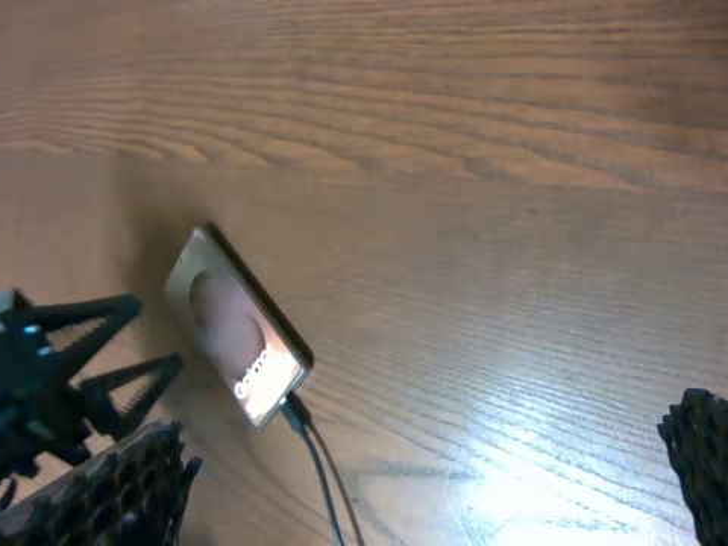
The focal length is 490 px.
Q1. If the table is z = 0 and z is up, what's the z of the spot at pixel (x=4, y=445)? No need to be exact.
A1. 14 centimetres.

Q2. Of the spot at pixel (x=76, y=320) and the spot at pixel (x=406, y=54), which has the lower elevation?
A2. The spot at pixel (x=406, y=54).

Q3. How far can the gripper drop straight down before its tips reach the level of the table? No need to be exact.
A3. 20 centimetres.

